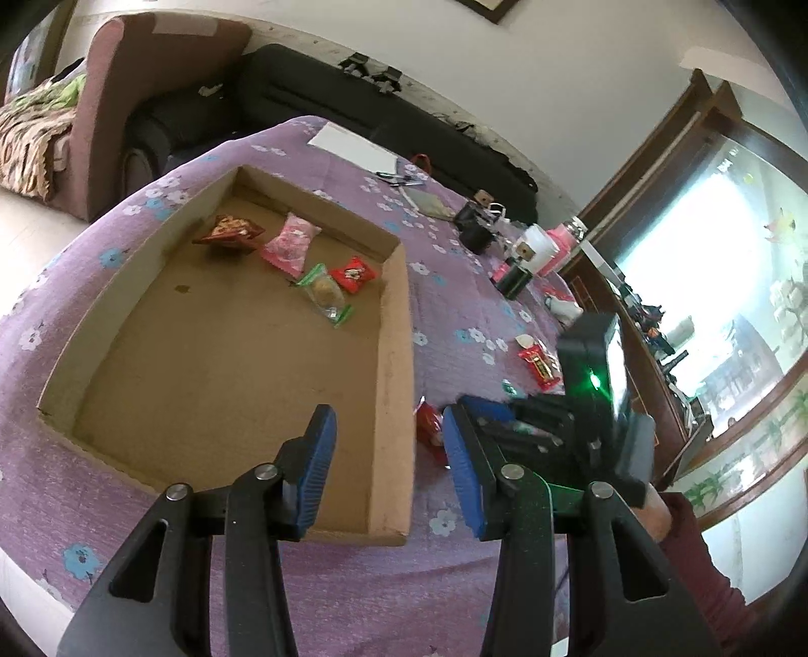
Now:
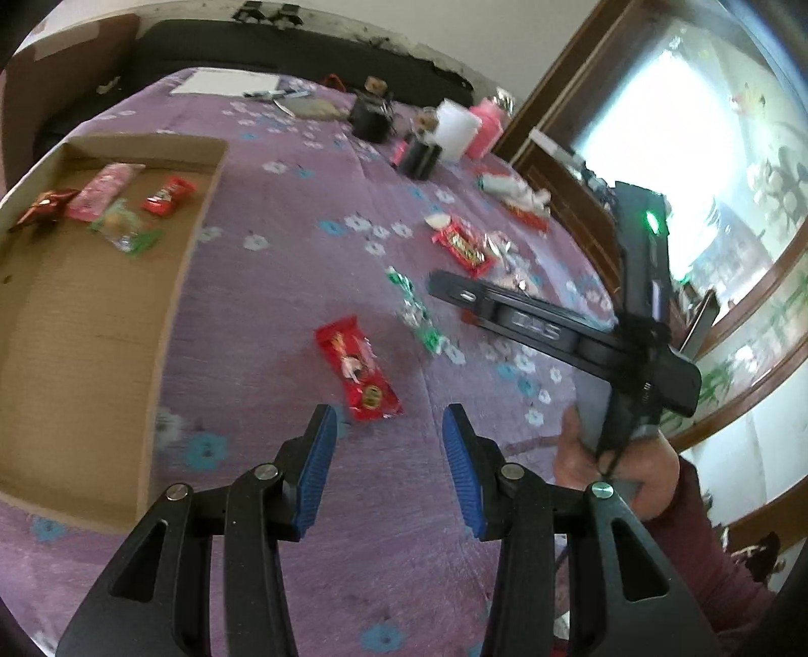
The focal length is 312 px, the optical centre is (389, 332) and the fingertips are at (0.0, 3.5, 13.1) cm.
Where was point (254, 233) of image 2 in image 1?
[418, 330]
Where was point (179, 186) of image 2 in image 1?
[363, 268]
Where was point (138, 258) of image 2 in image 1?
[340, 328]
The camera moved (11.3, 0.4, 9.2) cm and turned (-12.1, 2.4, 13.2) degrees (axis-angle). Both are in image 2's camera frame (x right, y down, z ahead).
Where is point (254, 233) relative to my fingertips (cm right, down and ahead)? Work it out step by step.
In image 1: (418, 330)
Lens distortion: too large to triangulate
Depth ≈ 21.9 cm
Right of the camera ≈ -10.5 cm
Down from the camera ≈ -7.7 cm
From the fingertips = (right, down, depth) - fingertips = (-10.5, -7.7, 21.9) - (0.0, 3.5, 13.1) = (-10.5, -11.2, 8.8) cm
If I closed now, would that point be between the fingertips? no
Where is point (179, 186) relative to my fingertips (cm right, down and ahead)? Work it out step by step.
In image 1: (363, 268)
Lens distortion: too large to triangulate
Depth ≈ 18.9 cm
Right of the camera ≈ -16.9 cm
Down from the camera ≈ -11.7 cm
From the fingertips = (right, down, depth) - fingertips = (-16.9, -11.7, 18.9) - (0.0, 3.5, 13.1) = (-16.9, -15.2, 5.8) cm
If I closed now, would that point be between the fingertips? no
